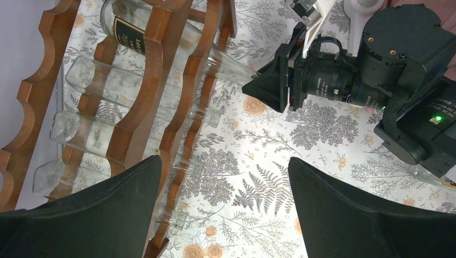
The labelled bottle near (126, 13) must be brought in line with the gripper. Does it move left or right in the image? right
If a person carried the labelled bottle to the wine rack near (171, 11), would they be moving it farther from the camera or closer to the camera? closer
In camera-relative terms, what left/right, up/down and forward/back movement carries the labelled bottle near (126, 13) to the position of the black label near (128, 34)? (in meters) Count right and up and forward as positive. [0.013, -0.042, -0.020]
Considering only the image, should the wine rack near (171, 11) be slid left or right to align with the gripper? right
